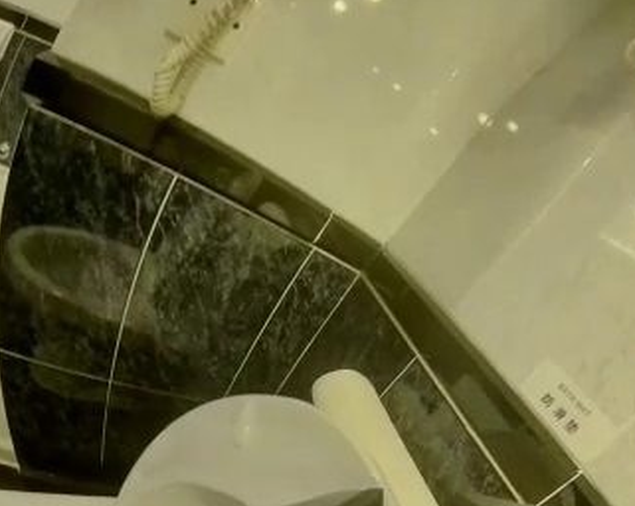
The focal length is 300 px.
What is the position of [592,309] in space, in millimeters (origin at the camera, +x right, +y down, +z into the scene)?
(259, 38, 204)

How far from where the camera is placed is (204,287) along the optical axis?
50.6 centimetres

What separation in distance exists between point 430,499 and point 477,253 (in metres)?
0.312

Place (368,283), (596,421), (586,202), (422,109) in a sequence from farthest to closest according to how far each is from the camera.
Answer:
(368,283)
(422,109)
(586,202)
(596,421)

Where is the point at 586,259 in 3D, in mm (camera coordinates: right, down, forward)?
(271, -11, 231)

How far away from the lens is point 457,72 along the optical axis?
432 mm

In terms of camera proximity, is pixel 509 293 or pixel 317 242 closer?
pixel 509 293

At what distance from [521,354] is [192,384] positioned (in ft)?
1.977

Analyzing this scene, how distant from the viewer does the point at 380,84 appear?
0.428 m

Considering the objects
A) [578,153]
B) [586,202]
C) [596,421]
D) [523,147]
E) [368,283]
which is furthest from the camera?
[368,283]

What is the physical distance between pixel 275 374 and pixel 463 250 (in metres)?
0.471

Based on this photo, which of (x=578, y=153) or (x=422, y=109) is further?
(x=422, y=109)

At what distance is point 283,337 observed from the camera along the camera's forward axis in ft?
1.930

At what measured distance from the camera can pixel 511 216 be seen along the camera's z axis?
0.340 meters

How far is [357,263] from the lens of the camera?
55.5 centimetres

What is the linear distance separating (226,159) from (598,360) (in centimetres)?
50.2

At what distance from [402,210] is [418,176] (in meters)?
0.064

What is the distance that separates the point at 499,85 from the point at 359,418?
574 millimetres

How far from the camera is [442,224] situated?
443 mm

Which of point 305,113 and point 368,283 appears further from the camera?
point 368,283

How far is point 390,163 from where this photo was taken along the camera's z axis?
0.484 meters

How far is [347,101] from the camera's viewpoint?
1.419 ft

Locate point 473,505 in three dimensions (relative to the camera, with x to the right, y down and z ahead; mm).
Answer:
(46, 80, 63)
